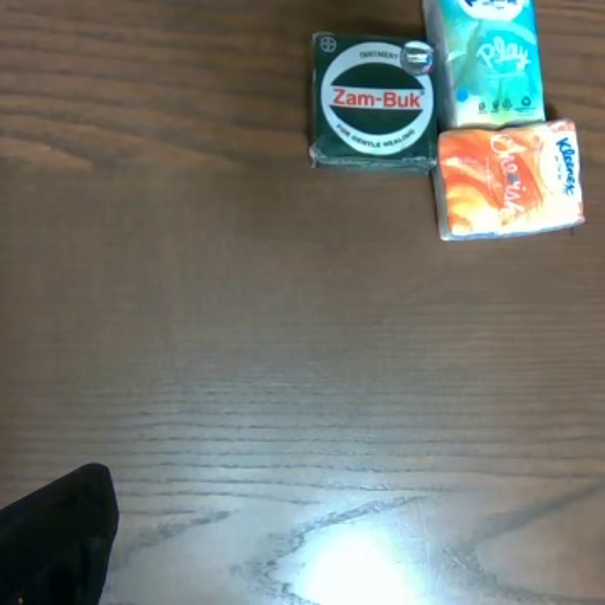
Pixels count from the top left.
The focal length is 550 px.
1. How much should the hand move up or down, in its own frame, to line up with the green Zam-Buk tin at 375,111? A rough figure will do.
Shift 4cm up.
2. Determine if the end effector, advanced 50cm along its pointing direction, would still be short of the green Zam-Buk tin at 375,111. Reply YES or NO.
NO
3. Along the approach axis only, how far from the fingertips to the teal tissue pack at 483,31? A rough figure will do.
Still 23cm.
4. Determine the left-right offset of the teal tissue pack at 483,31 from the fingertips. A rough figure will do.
Just about 5cm to the right.
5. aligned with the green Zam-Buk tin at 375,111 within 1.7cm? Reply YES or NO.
NO
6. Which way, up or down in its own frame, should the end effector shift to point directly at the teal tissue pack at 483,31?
Move up.
